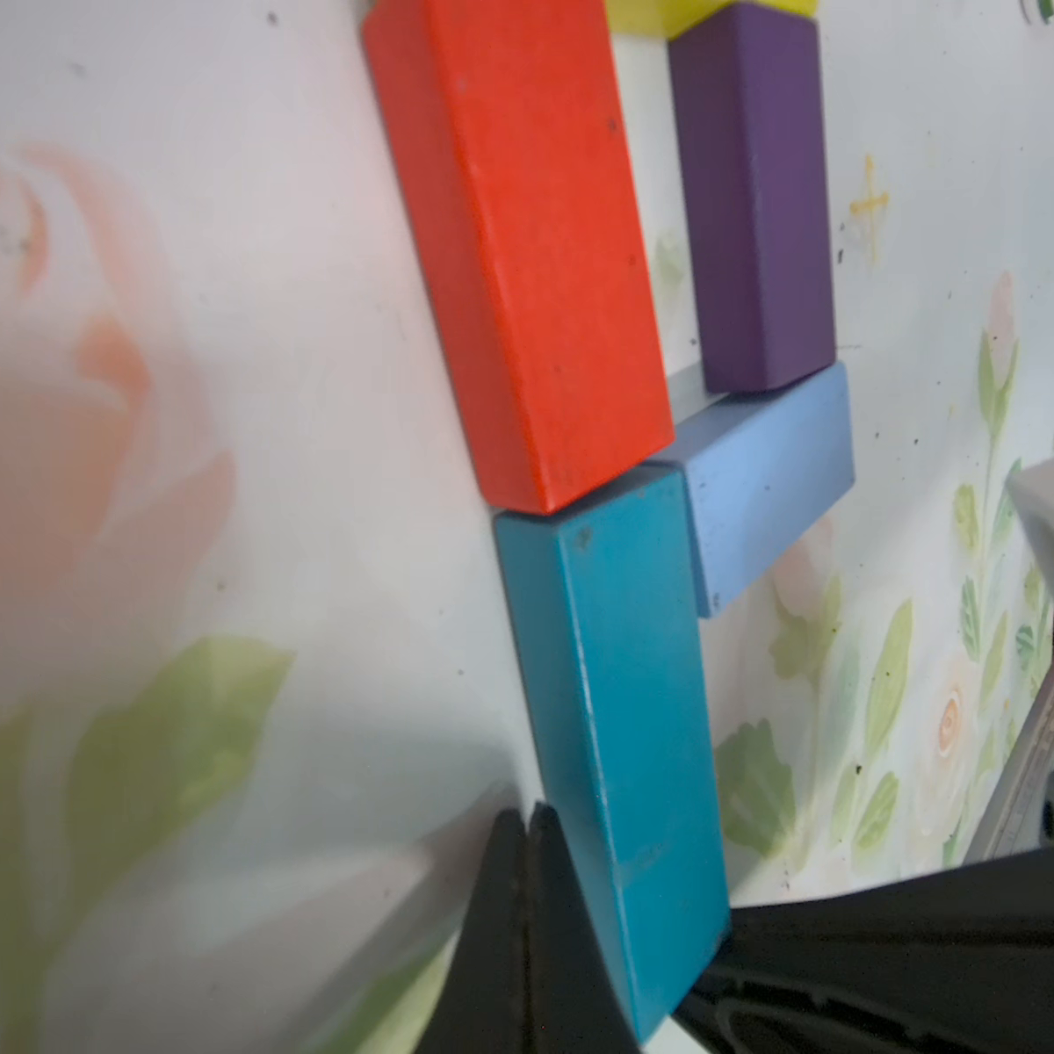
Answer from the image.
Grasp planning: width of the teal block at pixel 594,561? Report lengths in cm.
3.0
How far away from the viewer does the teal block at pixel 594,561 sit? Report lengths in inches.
3.3
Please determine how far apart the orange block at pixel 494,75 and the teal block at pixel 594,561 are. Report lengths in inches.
2.2
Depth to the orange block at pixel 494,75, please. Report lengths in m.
0.067
